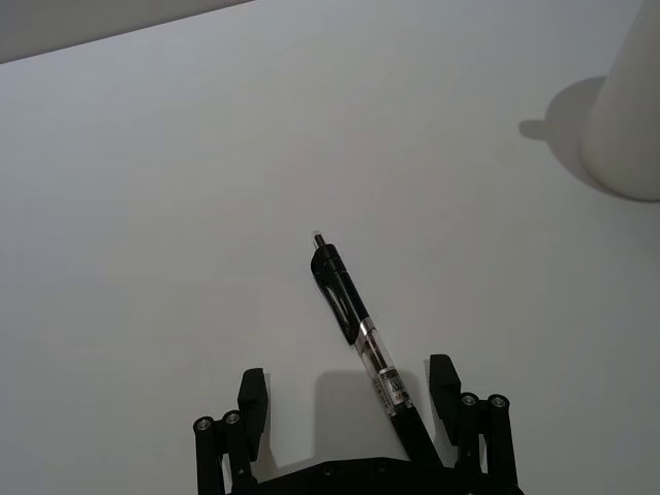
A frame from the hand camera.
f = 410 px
Depth to the desk seen at (154, 207), please. Use inches. -> 8.9 inches or so.
Check which of the spot at pixel (98, 97) and the spot at pixel (511, 233) is farther from the camera. -> The spot at pixel (98, 97) is the more distant one.
Can you estimate how far the desk seen at (154, 207) is from the spot at pixel (80, 189), in inches? -> That's roughly 1.9 inches.
